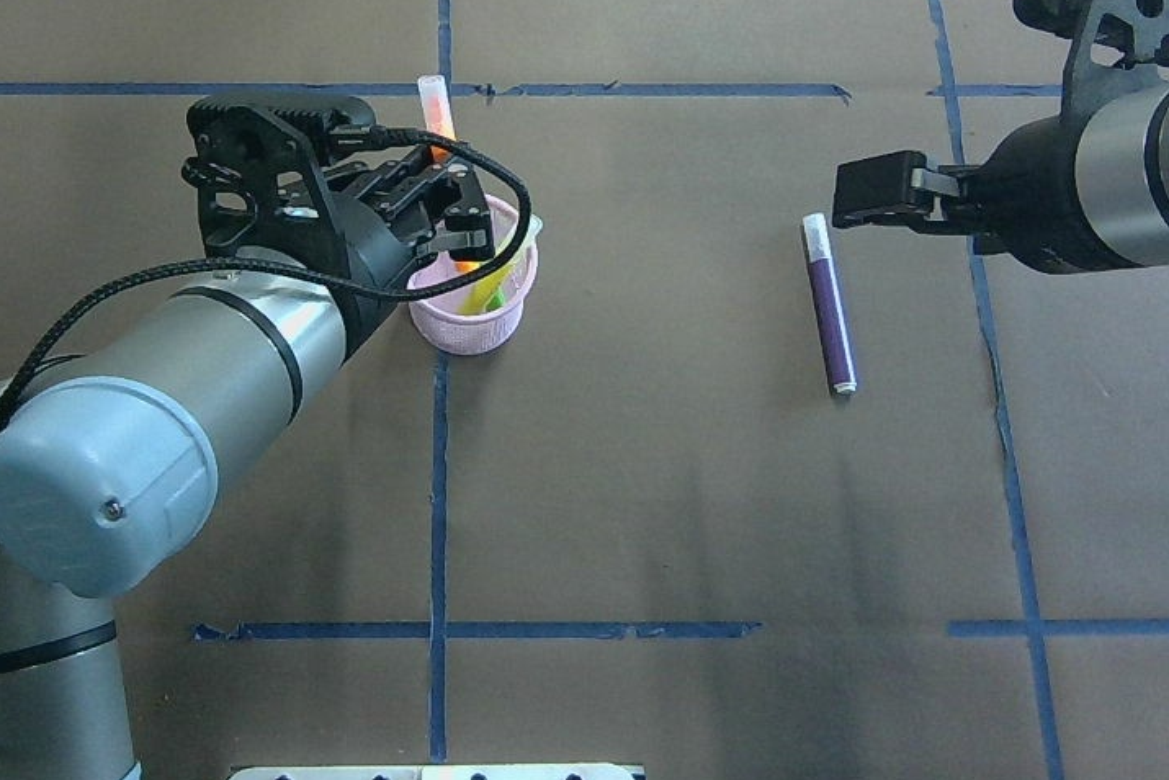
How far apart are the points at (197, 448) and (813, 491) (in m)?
0.510
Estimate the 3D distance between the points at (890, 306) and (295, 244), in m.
0.511
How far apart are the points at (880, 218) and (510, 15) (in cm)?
40.4
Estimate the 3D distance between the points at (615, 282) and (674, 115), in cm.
14.6
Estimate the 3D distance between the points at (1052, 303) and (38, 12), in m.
0.811
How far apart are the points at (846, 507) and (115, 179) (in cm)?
58.1
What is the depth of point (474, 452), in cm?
79.4
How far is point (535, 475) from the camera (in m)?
0.797
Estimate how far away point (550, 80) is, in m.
0.900
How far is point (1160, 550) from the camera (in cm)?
78.5
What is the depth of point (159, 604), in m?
0.760
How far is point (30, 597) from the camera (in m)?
0.465
